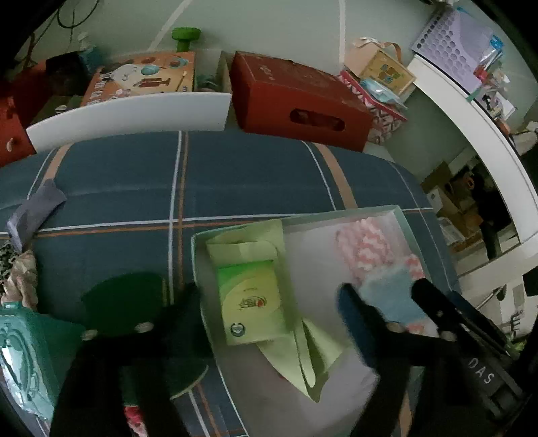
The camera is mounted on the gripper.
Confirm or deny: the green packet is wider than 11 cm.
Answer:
no
